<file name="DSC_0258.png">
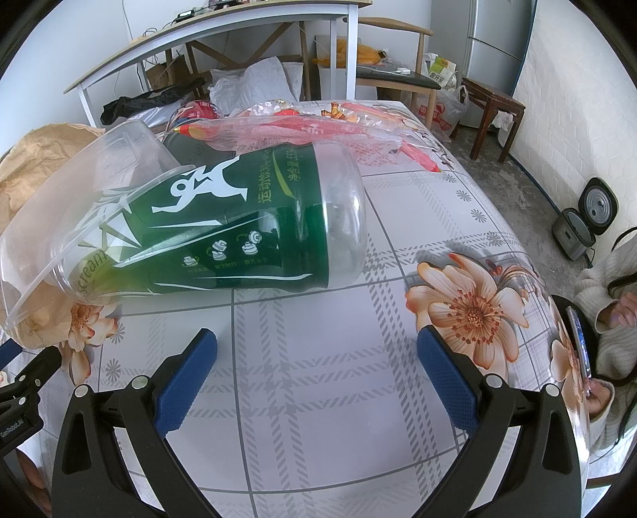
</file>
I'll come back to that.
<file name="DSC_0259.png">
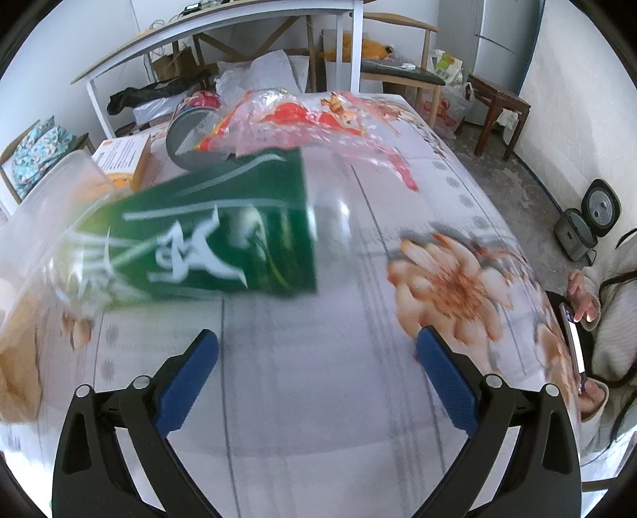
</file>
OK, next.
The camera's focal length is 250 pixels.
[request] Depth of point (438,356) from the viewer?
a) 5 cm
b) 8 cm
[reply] b)
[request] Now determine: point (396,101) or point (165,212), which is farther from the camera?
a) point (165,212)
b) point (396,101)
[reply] b)
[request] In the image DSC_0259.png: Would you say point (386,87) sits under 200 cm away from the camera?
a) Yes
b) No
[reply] a)
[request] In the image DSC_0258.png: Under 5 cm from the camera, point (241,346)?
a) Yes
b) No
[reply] b)
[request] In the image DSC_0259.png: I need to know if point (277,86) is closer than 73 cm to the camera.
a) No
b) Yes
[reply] a)
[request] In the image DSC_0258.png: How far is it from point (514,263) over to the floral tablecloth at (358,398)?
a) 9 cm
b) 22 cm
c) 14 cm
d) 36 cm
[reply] c)
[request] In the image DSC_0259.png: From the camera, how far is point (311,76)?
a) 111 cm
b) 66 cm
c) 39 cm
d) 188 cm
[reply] a)
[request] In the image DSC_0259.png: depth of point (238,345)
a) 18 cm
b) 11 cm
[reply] b)
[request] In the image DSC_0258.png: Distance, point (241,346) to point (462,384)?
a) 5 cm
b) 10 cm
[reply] b)
